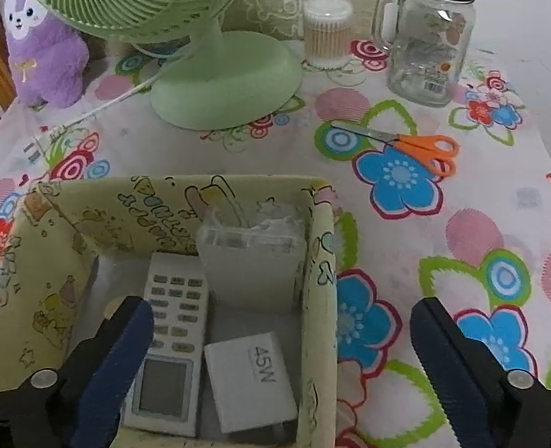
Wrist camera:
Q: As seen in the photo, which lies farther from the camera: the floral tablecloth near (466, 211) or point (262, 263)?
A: The floral tablecloth near (466, 211)
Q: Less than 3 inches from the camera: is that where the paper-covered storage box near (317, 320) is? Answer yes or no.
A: No
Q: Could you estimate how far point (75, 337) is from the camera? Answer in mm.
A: About 248 millimeters
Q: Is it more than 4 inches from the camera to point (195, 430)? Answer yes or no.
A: Yes
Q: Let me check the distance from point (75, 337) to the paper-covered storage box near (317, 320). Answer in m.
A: About 0.198 meters
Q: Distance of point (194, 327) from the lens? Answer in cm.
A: About 22.6 centimeters
